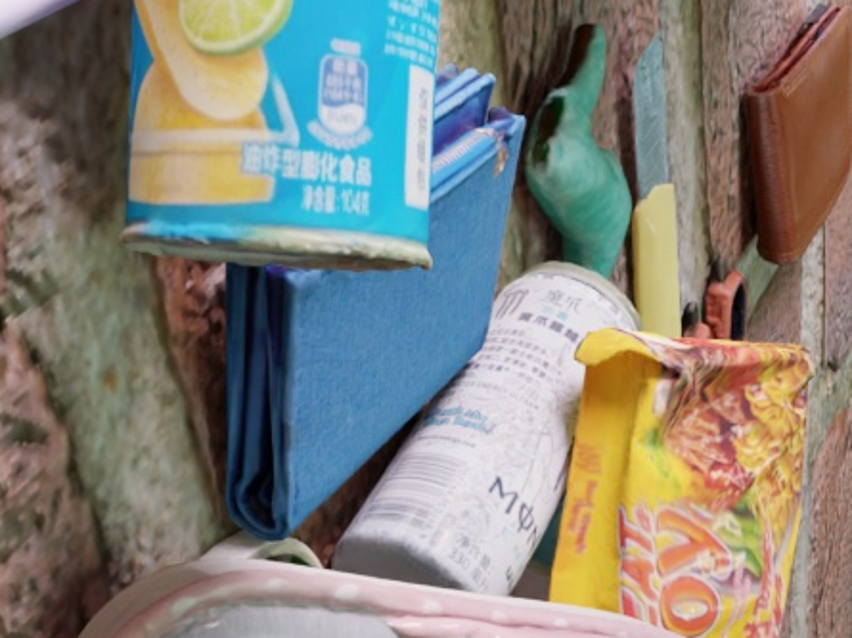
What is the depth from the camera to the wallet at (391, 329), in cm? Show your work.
Edge pixels: (490, 76), (239, 526)
True size across the view ~ 15.5 cm
Size in the image = sqrt((490 - 239)**2 + (526 - 76)**2) = 515 px
Focal length ~ 1760 px
Distance = focal length * true size / size in the image = 1760 * 15.5 / 515 = 53.0 cm
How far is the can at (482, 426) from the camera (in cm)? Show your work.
Edge pixels: (604, 277), (406, 582)
True size across the view ~ 12.7 cm
Size in the image = sqrt((604 - 406)**2 + (582 - 277)**2) = 364 px
Distance = focal length * true size / size in the image = 1760 * 12.7 / 364 = 61.4 cm
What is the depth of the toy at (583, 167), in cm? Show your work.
Edge pixels: (574, 27), (612, 274)
True size across the view ~ 9.5 cm
Size in the image = sqrt((612 - 574)**2 + (274 - 27)**2) = 250 px
Distance = focal length * true size / size in the image = 1760 * 9.5 / 250 = 66.9 cm
